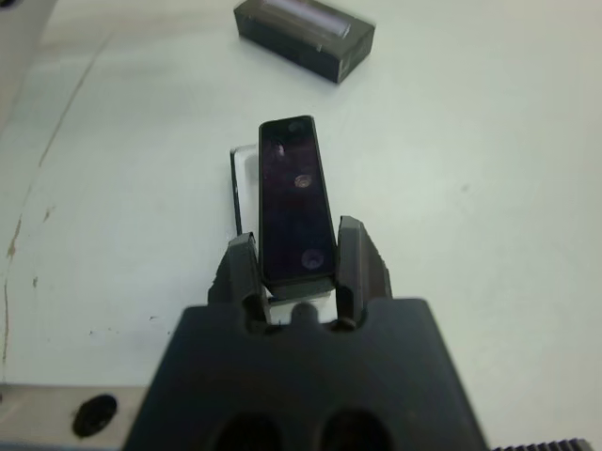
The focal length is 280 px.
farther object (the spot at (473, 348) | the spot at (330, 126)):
The spot at (330, 126)
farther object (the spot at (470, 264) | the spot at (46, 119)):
The spot at (46, 119)
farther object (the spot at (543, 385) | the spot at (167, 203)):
The spot at (167, 203)
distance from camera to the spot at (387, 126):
22.2 centimeters
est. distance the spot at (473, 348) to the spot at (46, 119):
36.0 centimeters
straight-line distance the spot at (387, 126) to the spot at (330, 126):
4.5 centimeters
